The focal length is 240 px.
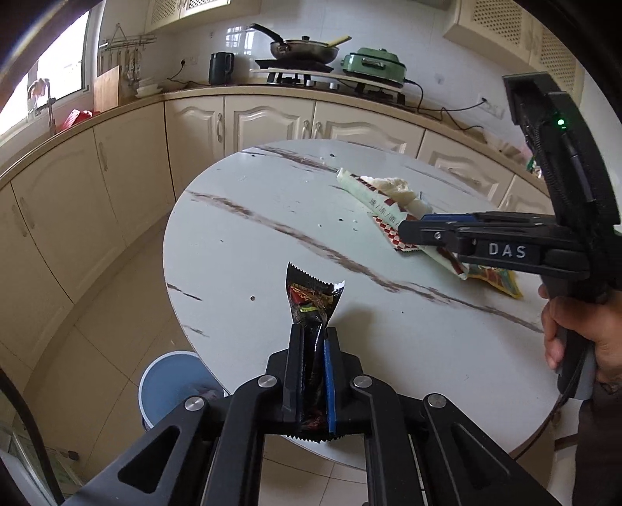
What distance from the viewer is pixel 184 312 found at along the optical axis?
0.160 meters

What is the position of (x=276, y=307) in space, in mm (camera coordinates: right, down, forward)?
(-26, 23, 180)

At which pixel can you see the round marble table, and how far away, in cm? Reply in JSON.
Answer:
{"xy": [241, 233], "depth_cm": 23.3}

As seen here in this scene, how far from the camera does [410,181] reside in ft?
1.386

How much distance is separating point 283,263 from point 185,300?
8.8cm

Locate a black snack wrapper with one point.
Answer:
[311,300]

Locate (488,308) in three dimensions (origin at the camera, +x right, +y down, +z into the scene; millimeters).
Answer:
(188, 34, 214)

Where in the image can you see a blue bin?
[174, 380]

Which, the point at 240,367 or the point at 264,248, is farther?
the point at 264,248

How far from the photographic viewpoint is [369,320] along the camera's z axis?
187mm

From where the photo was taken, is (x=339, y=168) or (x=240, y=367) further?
(x=339, y=168)

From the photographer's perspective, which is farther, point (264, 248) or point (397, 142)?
point (397, 142)

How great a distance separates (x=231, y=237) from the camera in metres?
0.226

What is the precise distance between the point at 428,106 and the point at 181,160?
1.450 meters

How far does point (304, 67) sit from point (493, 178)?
954mm

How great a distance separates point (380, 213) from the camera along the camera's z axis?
273 millimetres

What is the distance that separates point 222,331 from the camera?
15.6cm

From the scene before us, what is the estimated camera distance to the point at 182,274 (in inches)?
7.20

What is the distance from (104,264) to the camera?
0.941 metres

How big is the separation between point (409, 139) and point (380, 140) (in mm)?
113
